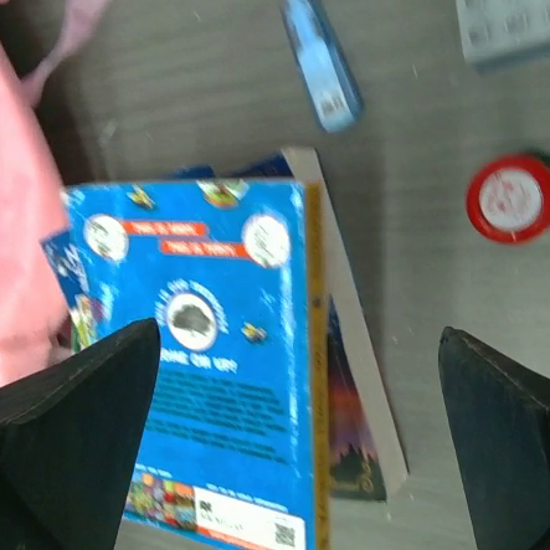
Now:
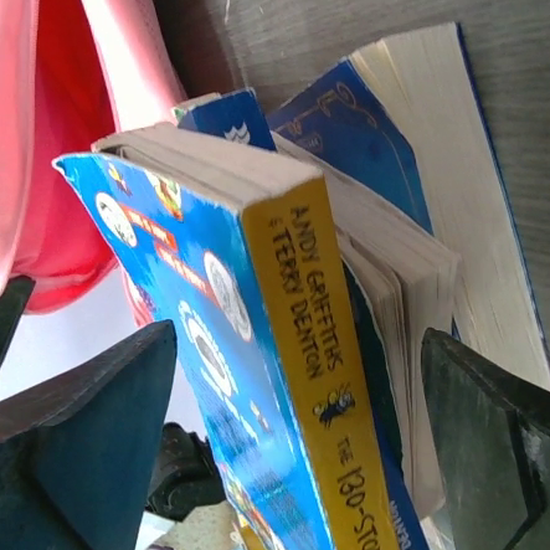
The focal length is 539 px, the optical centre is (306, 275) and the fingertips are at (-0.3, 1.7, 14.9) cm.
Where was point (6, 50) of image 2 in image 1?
out of view
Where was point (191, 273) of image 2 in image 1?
[216, 246]
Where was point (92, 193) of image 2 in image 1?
[89, 216]
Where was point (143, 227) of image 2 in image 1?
[152, 233]
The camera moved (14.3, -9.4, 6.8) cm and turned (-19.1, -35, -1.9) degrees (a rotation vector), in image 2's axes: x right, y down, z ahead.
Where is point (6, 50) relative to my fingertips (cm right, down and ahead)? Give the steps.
Match in image 1: out of view, so can't triangulate
Depth by eye ~ 30.2 cm
Right of the camera ~ -17.0 cm
Down from the camera ~ -12.8 cm
Offset = (right, down, depth) - fingertips = (-17.0, -12.8, 30.2) - (-0.3, 1.7, 14.9) = (-16.7, -14.5, 15.3) cm
Would closing now pinch that exact spot? no
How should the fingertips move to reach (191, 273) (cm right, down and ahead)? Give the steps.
Match in image 1: (216, 246)
Lens distortion: small
With the camera's turn undone = (216, 246) rotated by (19.1, 35, 1.9) degrees = (579, 39)
Parallax in x = 579 - 191 = 388 px
Pixels from centre = 579 - 306 = 273 px
Depth = (focal length * move right - pixels from centre * move ahead) / parallax = (539 * 14.3 - 273 * 6.8) / 388 = (7707.7 - 1856.4) / 388 = 5851.3 / 388 = 15.1 cm
Right of the camera = (x - centre x) * depth / focal length = (191 - 306) * 15.1 / 539 = -3.2 cm
Down from the camera = (y - centre y) * depth / focal length = (273 - 275) * 15.1 / 539 = -0.1 cm
Offset = (right, down, depth) - fingertips = (-3.2, -0.1, 15.1) - (-0.3, 1.7, 14.9) = (-2.9, -1.8, 0.2) cm
Would closing now pinch that exact spot? maybe
